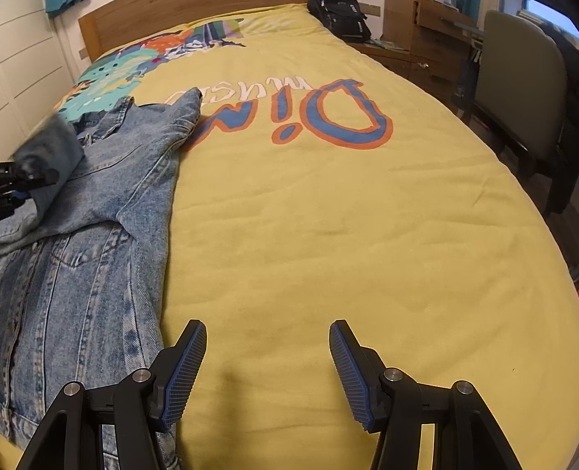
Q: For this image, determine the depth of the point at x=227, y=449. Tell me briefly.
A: Somewhere near 0.107 m.
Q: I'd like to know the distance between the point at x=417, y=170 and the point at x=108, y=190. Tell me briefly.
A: Close to 0.336 m.
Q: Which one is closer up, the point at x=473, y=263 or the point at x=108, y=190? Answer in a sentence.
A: The point at x=473, y=263 is closer to the camera.
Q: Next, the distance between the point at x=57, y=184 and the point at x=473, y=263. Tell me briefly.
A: About 0.456 m apart.
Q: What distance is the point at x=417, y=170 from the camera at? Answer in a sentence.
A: That's 0.243 m.
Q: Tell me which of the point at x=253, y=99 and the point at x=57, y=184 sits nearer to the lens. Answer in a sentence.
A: The nearer one is the point at x=57, y=184.
